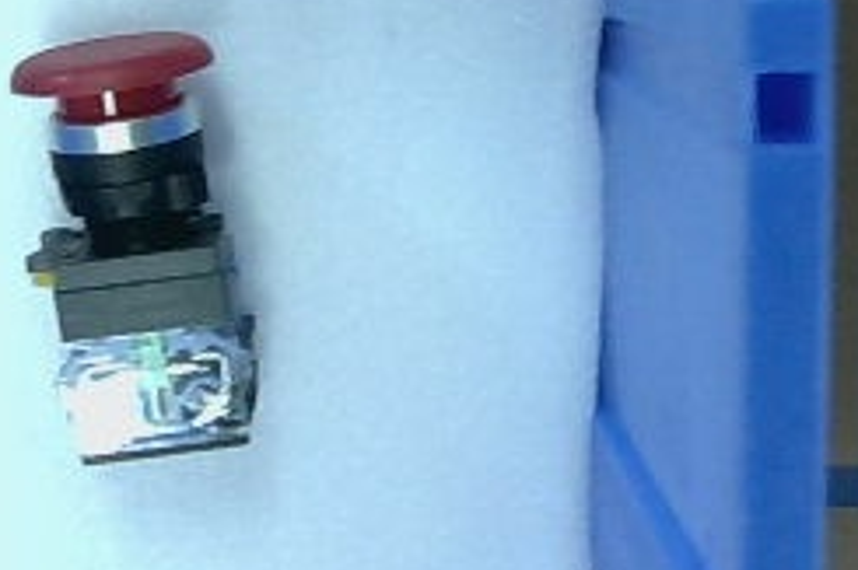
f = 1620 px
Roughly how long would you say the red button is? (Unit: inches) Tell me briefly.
The true length of the red button, not its pixel size, is 1.3 inches.
